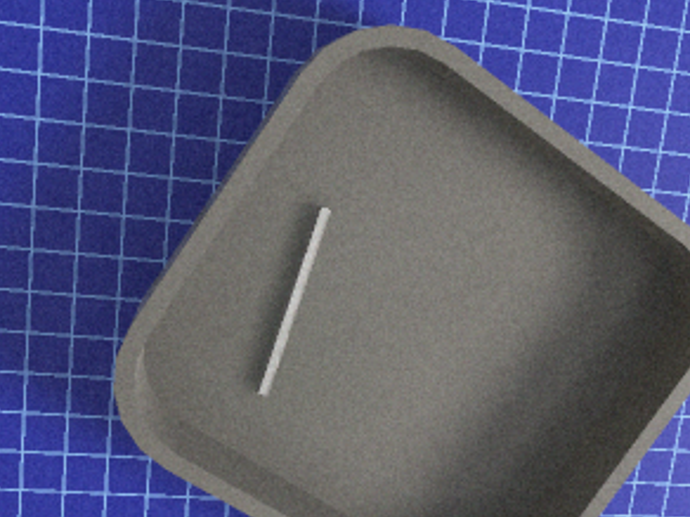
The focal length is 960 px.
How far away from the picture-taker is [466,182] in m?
0.237

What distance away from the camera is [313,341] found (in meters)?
0.240

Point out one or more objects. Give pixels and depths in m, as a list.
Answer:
- tray (421,329): 0.242 m

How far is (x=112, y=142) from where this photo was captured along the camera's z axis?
0.230 m

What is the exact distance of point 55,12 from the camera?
223 mm

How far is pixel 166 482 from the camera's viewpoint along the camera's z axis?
24.6 centimetres

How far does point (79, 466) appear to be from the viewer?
0.797ft

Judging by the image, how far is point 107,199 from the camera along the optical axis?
0.232m

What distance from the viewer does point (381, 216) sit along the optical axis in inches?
9.29
